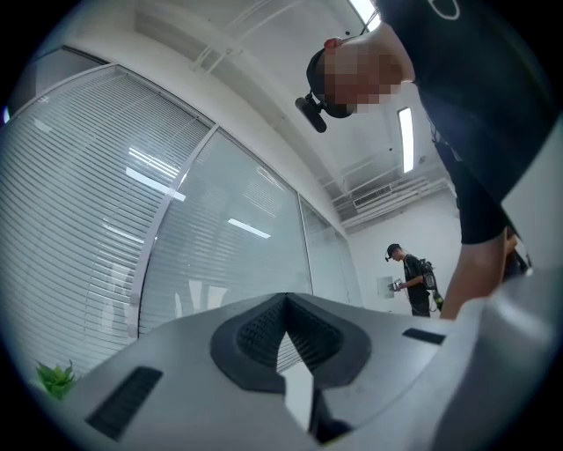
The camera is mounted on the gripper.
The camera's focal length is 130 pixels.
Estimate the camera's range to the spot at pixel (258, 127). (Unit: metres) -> 1.533 m.
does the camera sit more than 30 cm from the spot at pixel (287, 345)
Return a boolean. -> True
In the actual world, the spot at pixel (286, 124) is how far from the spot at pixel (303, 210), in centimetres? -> 165.4 cm.
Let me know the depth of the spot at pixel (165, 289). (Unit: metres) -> 0.341 m.
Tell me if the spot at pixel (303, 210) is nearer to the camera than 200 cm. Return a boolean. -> True
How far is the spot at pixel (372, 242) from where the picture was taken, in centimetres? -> 288.3 cm.
